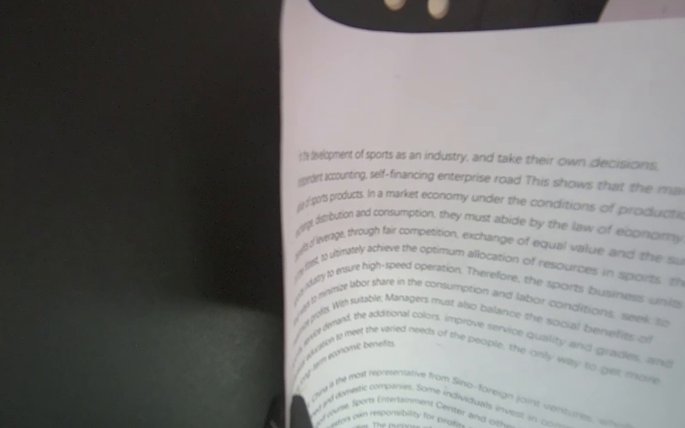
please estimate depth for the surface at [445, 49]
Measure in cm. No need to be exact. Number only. 12
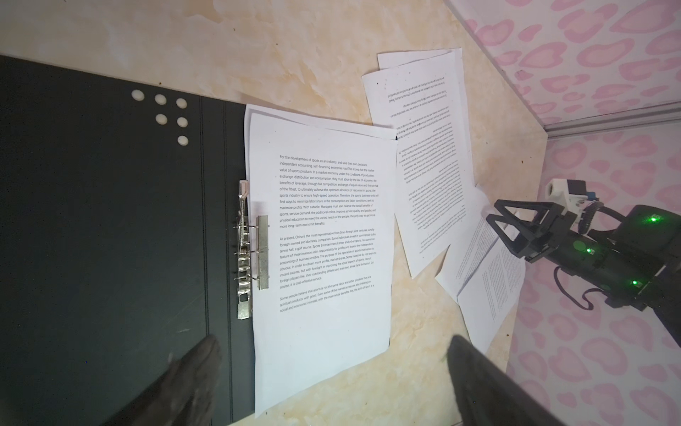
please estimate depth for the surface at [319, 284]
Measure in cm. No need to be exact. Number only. 30
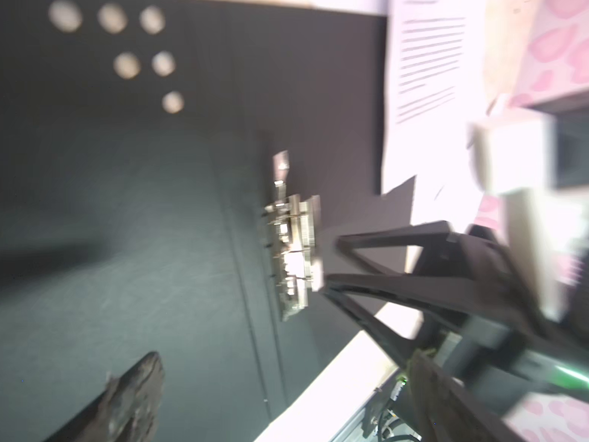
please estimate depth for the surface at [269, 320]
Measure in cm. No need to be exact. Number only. 20
